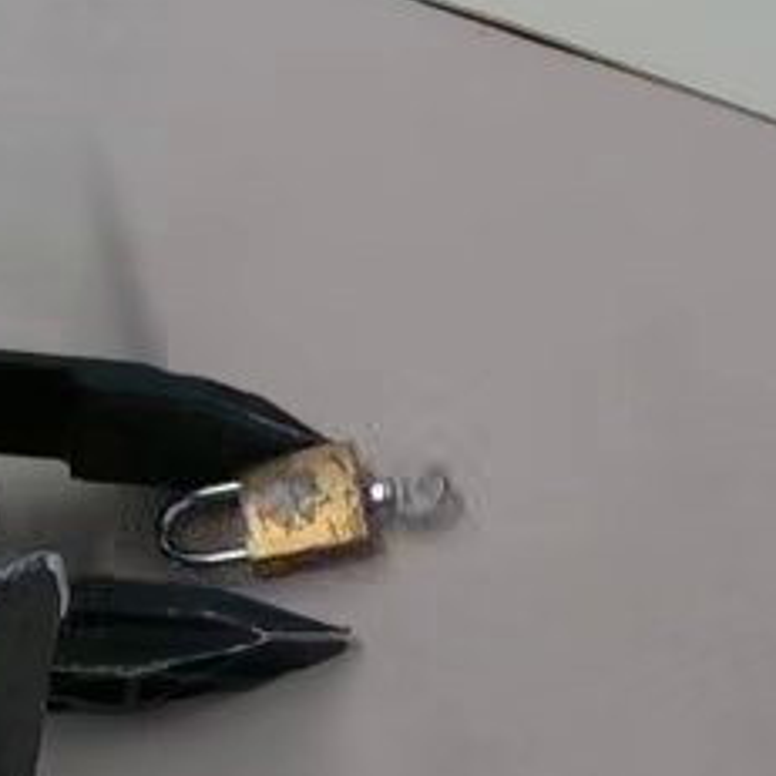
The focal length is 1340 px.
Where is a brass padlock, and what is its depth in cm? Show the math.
Location: (310, 505)
Endpoints: (164, 539), (442, 476)
Span in pixels = √((442 - 164)² + (539 - 476)²) = 285 px
True span ≈ 5.4 cm
Depth = focal length · true span / span in pixels = 1340 · 5.4 / 285 = 25.4 cm
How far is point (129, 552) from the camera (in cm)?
25.7
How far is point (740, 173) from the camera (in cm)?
29.4
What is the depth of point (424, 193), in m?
0.31
